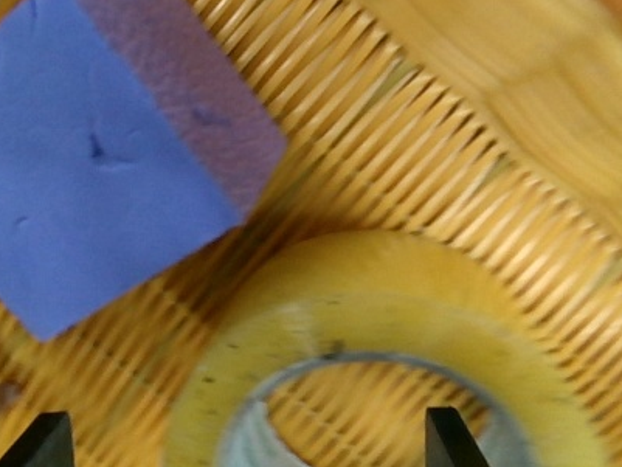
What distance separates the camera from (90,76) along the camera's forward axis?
112 millimetres

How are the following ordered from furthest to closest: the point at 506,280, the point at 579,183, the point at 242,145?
the point at 506,280
the point at 579,183
the point at 242,145

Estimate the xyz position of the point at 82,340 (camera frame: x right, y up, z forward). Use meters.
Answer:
(-0.076, -0.035, 0.198)

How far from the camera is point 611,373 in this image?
188 millimetres

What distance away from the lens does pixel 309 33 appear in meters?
0.162

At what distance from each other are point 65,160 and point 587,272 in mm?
145

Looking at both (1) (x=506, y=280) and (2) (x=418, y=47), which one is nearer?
(2) (x=418, y=47)

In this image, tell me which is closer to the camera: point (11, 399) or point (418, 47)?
point (418, 47)

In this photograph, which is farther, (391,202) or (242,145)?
(391,202)

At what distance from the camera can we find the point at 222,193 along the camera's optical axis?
0.386 feet

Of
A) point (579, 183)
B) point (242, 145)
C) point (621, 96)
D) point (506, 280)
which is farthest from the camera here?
point (506, 280)

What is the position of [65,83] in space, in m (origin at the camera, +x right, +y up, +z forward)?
(-0.048, 0.029, 0.113)

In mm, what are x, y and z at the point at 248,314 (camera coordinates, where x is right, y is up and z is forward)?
(-15, -20, 149)

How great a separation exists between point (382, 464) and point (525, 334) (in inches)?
3.35

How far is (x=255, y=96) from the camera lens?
0.167m

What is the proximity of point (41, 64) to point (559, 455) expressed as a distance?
0.147 meters

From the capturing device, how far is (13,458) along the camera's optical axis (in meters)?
0.125

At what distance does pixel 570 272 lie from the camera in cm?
17.9

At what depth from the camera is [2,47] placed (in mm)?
112

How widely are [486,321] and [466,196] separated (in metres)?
0.045

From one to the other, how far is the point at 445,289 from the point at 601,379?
75 millimetres

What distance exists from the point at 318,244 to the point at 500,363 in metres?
0.059

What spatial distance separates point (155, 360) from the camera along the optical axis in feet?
0.652
